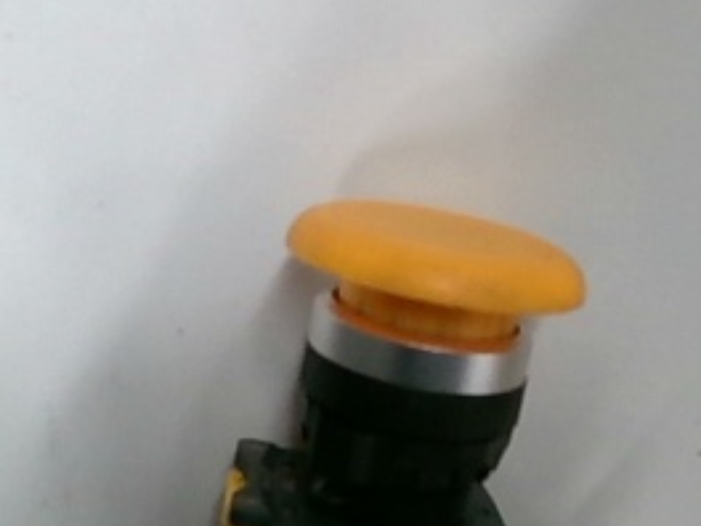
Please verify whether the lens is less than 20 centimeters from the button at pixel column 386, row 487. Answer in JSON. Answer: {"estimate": true}
